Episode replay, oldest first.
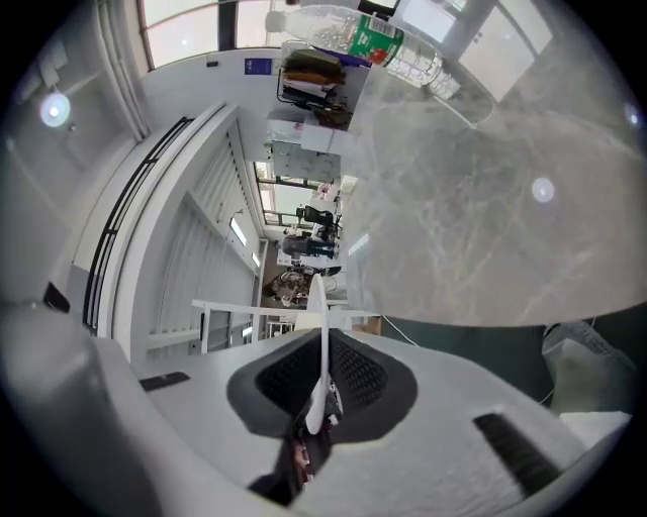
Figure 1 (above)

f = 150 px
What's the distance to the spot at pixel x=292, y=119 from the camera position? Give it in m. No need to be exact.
Maybe 2.2 m.
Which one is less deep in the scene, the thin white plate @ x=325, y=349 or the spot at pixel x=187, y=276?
Looks like the thin white plate @ x=325, y=349.
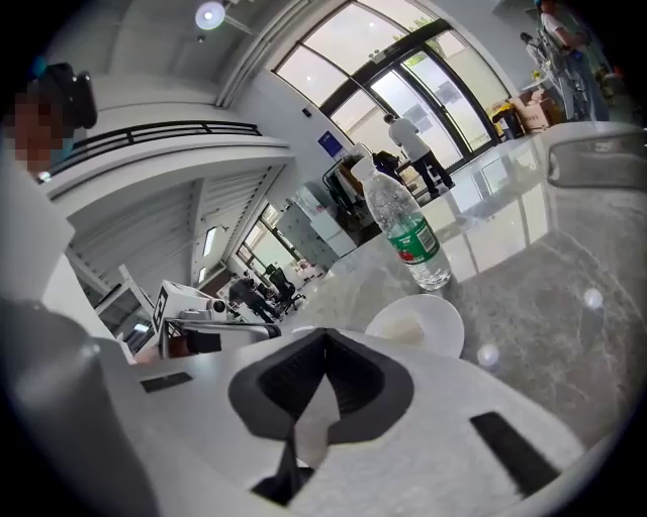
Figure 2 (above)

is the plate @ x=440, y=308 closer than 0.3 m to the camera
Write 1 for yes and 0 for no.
1
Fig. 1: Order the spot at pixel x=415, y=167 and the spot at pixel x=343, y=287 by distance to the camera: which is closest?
The spot at pixel x=415, y=167 is nearer the lens.
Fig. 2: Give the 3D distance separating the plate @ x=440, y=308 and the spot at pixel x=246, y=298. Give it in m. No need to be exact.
3.7 m
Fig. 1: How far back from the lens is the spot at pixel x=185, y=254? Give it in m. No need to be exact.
Around 1.9 m.
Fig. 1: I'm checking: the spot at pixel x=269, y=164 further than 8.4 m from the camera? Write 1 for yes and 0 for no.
0
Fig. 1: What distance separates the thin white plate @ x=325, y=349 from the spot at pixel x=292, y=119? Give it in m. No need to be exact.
Straight line: 3.3 m.
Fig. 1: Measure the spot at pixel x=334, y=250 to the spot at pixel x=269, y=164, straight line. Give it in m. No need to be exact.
roughly 2.8 m
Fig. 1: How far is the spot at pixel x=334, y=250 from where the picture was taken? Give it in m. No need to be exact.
3.9 m.
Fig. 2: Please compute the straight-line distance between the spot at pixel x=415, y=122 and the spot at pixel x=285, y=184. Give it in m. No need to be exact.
My estimate is 3.0 m.
